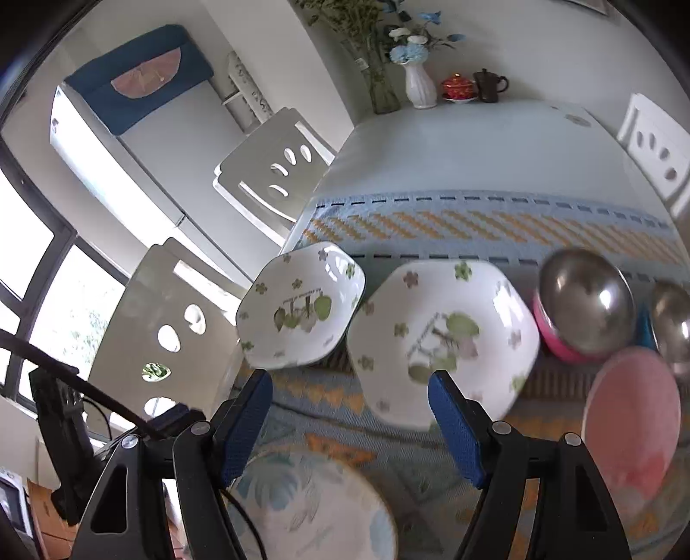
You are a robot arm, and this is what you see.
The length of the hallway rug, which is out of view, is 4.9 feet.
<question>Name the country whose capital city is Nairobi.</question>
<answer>Nairobi is the capital city of Kenya.</answer>
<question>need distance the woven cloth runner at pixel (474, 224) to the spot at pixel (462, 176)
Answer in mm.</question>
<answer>131</answer>
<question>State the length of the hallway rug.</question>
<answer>The hallway rug is 4.9 feet long.</answer>
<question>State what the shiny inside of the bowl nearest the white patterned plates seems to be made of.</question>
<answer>The inside of the bowl seems to be made of metal.</answer>
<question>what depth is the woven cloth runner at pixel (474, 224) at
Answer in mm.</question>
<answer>340</answer>
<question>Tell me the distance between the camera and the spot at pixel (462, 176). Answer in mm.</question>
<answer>401</answer>
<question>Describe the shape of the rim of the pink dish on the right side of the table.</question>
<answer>Round</answer>
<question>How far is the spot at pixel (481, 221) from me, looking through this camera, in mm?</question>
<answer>338</answer>
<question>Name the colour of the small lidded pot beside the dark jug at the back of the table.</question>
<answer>The small lidded pot is red.</answer>
